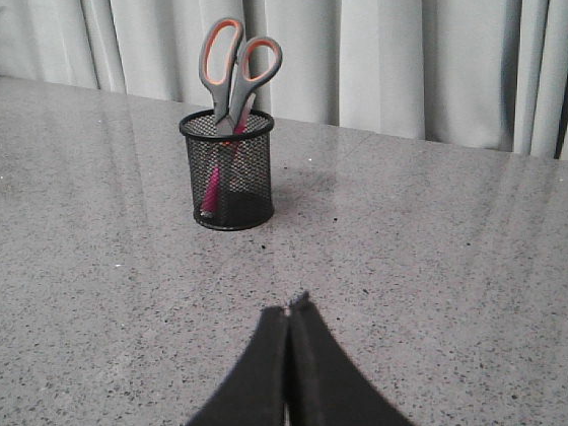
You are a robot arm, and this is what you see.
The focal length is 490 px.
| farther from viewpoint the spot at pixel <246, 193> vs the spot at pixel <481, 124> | The spot at pixel <481, 124> |
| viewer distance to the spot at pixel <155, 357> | 33 cm |
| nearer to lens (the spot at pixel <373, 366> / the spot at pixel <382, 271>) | The spot at pixel <373, 366> |
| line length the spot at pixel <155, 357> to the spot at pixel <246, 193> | 19 cm |
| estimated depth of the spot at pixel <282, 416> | 7 cm |
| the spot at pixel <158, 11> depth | 82 cm |
